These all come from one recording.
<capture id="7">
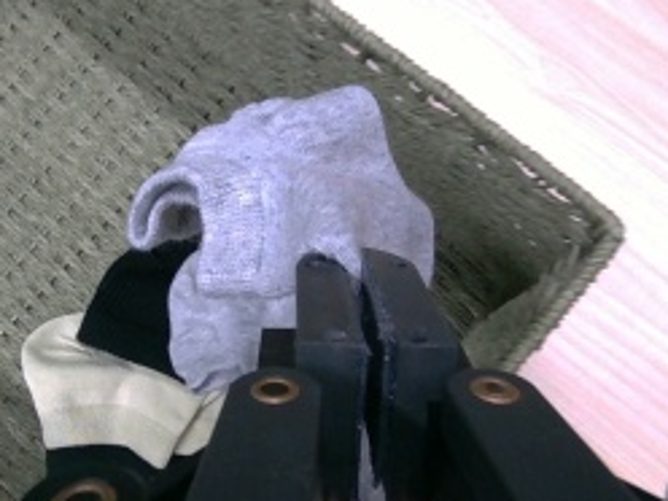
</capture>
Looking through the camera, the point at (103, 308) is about 28.3cm away.
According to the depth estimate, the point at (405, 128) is 24.4cm from the camera.
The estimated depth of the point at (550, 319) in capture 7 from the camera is 19.3cm.
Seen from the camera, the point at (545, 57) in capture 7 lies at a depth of 34.2cm.
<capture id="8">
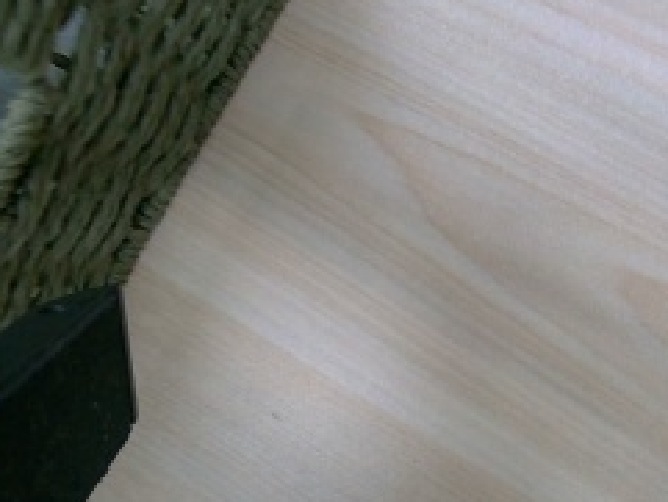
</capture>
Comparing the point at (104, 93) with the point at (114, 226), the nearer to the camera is the point at (104, 93).
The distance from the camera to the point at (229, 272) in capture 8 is 18.0cm.
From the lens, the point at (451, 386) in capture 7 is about 7.4cm away.
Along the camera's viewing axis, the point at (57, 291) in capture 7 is 30.7cm out.
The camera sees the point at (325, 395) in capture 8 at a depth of 17.3cm.
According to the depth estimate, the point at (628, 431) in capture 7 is 30.2cm from the camera.
